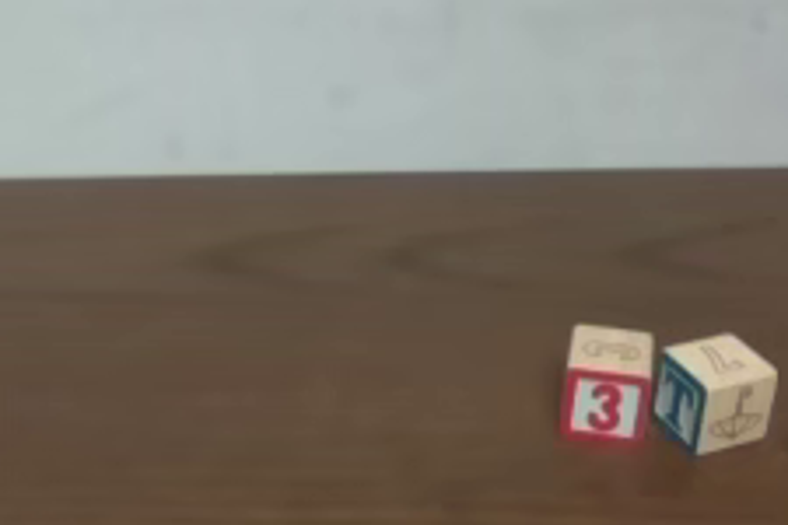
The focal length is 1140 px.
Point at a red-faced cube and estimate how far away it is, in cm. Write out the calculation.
Position in the image: (607, 372)
Opposite edges: (601, 438), (615, 330)
Size in pixels = √((615 - 601)² + (438 - 330)²) = 109 px
True size ≈ 4.0 cm
Distance from the camera = focal length × true size / size in pixels = 1140 × 4.0 / 109 = 41.8 cm
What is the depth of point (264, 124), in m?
0.612
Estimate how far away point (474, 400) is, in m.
0.437
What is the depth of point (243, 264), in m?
0.532
